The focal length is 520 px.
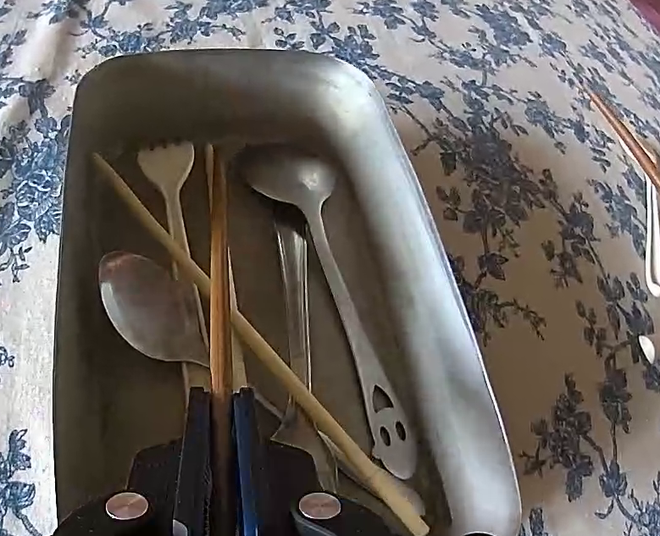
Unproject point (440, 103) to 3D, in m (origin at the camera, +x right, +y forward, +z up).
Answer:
(0.071, 0.306, 0.100)

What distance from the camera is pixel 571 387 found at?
22.1cm

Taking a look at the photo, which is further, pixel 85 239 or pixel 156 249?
pixel 156 249

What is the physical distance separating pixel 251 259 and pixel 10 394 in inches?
4.24

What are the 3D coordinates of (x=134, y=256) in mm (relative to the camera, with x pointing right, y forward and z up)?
(-66, 169, 4)

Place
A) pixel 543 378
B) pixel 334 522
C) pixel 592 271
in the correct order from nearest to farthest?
pixel 334 522
pixel 543 378
pixel 592 271

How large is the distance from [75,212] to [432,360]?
0.432 ft

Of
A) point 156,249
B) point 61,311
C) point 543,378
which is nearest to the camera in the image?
point 61,311

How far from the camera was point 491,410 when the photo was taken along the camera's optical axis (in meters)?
0.144

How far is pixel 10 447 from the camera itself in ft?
0.487

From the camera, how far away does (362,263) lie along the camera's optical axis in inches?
8.70

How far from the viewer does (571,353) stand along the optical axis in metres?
0.231

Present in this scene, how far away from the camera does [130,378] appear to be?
167 millimetres

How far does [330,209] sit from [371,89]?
0.184 feet

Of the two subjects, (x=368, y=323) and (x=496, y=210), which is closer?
(x=368, y=323)

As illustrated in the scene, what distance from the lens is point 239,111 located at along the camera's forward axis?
8.82 inches

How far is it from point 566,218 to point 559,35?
251 mm

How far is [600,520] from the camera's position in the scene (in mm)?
189

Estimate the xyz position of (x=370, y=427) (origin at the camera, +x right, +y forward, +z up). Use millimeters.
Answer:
(16, 185, -58)

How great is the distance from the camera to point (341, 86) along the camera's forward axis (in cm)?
21.8

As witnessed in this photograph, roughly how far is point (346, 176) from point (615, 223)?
7.11 inches

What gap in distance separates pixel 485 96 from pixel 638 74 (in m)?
0.260

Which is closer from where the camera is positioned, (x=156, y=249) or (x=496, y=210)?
(x=156, y=249)
